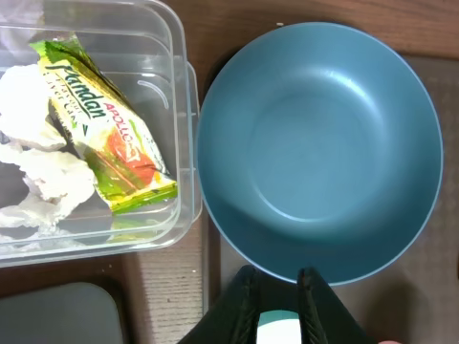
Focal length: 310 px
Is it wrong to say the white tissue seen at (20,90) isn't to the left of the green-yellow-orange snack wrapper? yes
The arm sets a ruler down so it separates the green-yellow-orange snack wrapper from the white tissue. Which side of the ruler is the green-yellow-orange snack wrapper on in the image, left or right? right
